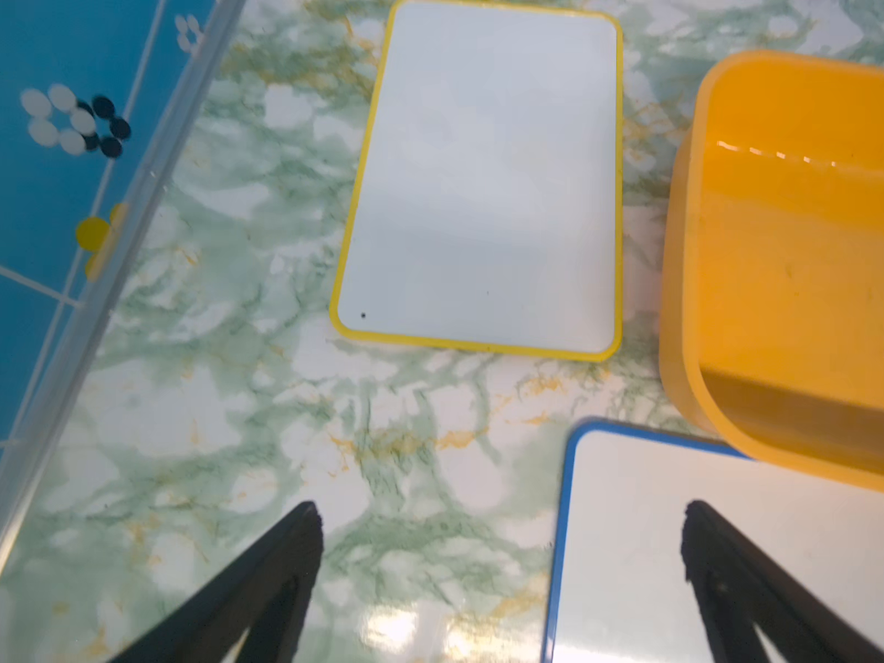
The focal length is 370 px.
Placing a thin print of this photo face down on a lightbox and looking down through the paper, which side would the blue strip @ [606, 426] appear on: left or right?
Answer: left
If I draw an arrow from the gripper to the blue strip @ [606, 426], does it point right or left?
Answer: right
